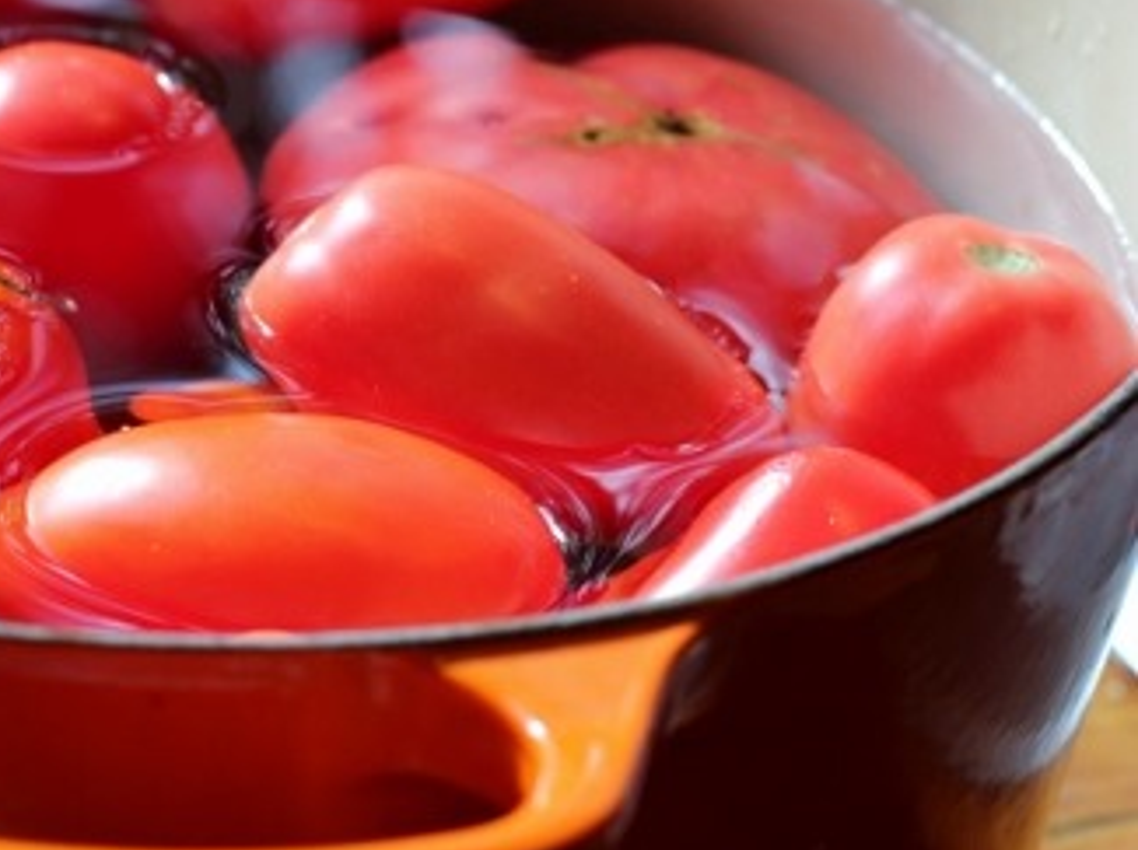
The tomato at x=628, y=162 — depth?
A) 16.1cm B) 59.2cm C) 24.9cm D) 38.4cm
B)
